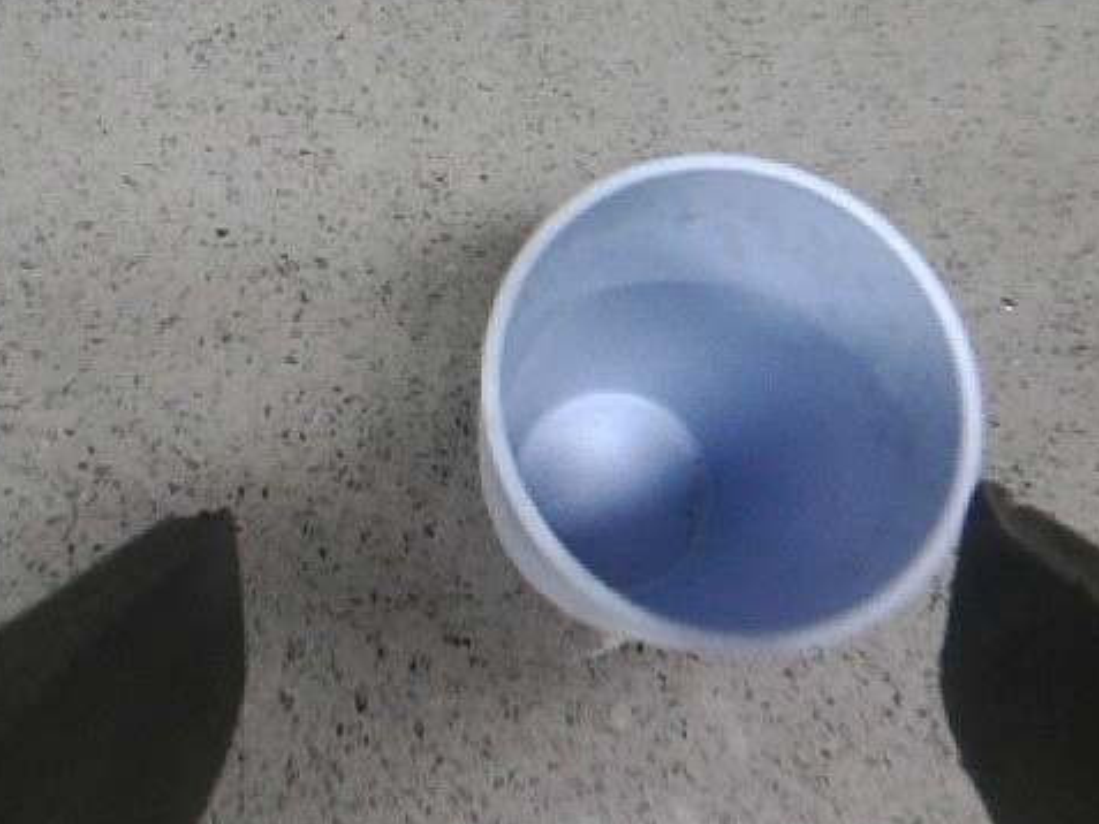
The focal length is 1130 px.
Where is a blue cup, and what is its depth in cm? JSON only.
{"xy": [736, 397], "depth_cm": 25.1}
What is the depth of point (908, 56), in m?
0.326
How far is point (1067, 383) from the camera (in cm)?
30.2
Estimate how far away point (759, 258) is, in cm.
20.6
